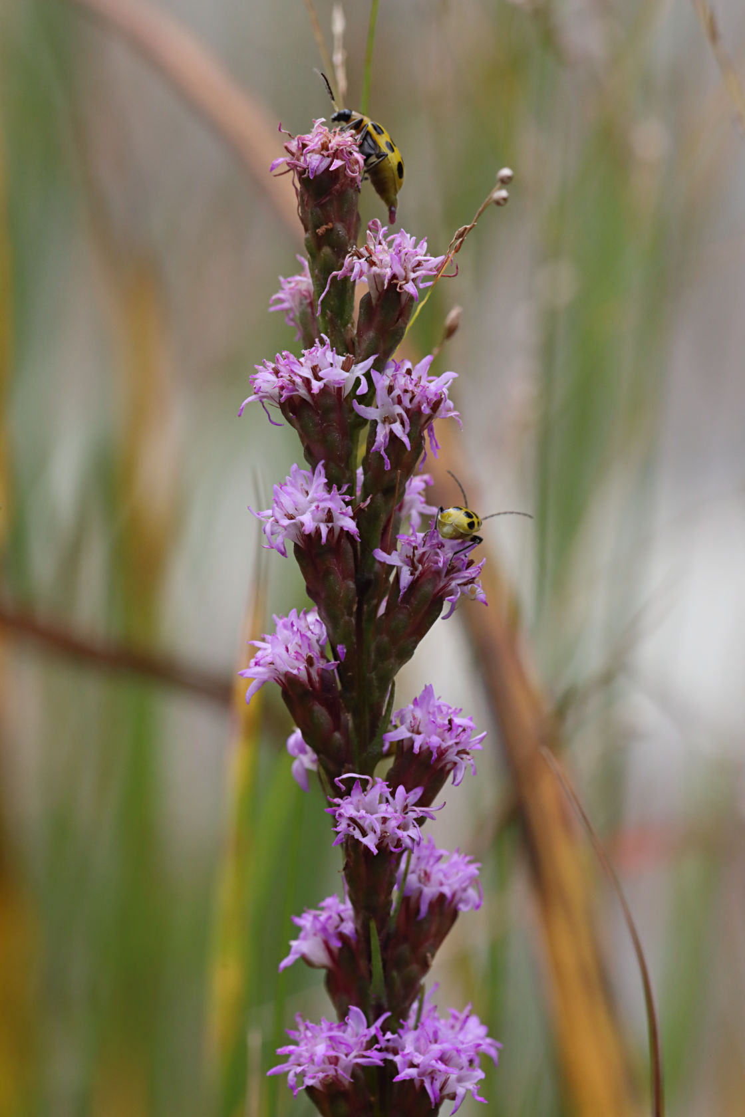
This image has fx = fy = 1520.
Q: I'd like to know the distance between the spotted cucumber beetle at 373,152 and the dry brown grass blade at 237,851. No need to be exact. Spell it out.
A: eight centimetres
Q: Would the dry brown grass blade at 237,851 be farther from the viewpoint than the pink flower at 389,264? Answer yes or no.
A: yes
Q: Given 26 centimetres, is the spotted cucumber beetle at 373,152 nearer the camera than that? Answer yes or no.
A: yes
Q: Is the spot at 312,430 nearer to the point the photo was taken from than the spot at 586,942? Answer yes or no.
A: yes
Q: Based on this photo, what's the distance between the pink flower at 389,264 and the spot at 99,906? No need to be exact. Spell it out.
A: thirteen centimetres
